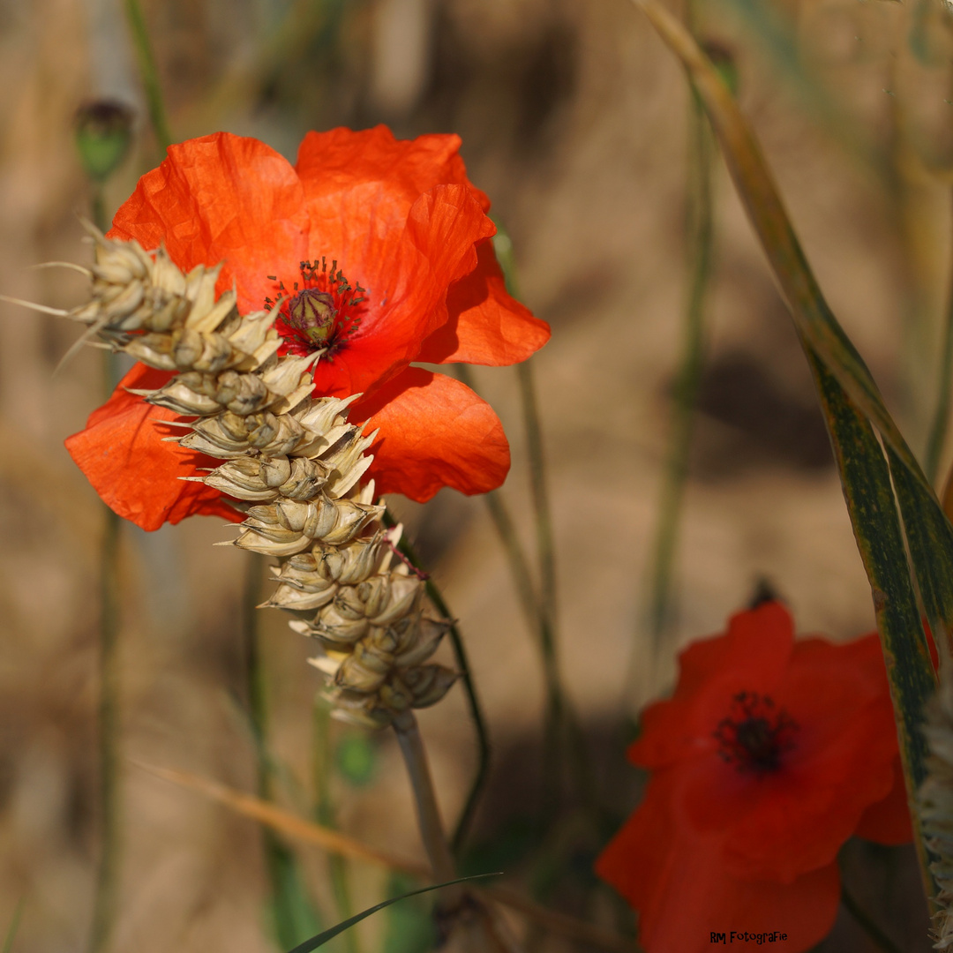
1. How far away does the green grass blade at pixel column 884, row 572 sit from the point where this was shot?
Roughly 16.3 centimeters
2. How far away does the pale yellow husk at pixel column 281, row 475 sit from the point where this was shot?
Roughly 15.4 centimeters
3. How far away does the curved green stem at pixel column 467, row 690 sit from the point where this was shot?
Roughly 19.7 centimeters
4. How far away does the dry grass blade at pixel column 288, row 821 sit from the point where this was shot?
Roughly 21.9 centimeters
